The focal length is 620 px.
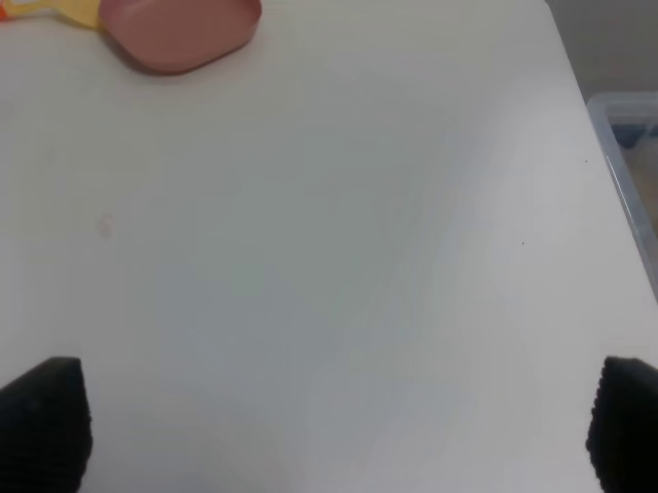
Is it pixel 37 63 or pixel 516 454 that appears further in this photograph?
pixel 37 63

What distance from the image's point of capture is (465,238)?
0.452 metres

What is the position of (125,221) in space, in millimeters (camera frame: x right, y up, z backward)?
(-147, 21, -456)

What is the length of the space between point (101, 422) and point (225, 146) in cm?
23.5

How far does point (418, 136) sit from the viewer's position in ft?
1.687

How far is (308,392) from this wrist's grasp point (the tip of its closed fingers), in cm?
26.9

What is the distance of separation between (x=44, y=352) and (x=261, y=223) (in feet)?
0.550

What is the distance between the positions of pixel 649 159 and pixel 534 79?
6.27 inches

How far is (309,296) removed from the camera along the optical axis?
1.386 ft

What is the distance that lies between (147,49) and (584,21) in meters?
0.460

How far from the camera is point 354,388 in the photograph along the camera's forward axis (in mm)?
384

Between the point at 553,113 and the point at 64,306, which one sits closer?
the point at 64,306

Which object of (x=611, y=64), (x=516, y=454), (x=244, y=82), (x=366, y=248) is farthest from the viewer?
(x=611, y=64)

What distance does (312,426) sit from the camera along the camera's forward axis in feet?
1.214

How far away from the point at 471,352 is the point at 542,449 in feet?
0.227

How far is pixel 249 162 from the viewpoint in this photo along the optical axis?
0.494 metres

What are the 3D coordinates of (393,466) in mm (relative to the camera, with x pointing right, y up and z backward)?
(38, -124, -357)

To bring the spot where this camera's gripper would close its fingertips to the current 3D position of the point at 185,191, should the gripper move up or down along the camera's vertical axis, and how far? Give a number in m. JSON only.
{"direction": "up", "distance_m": 0.076}

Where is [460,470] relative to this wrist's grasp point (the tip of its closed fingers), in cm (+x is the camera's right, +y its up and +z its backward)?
(7.1, -9.5, -23.6)

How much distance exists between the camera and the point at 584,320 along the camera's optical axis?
41.4 centimetres

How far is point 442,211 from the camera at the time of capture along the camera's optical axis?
18.41 inches

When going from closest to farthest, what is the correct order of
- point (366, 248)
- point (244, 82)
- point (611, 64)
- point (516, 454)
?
point (516, 454) < point (366, 248) < point (244, 82) < point (611, 64)

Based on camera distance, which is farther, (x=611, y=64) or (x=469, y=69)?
(x=611, y=64)

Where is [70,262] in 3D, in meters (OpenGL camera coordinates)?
(-0.178, -0.008, -0.435)

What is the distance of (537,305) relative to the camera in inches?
16.56

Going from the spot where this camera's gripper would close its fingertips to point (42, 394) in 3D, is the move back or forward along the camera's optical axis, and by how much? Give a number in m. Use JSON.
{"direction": "back", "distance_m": 0.022}

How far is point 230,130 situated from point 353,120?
10.3cm
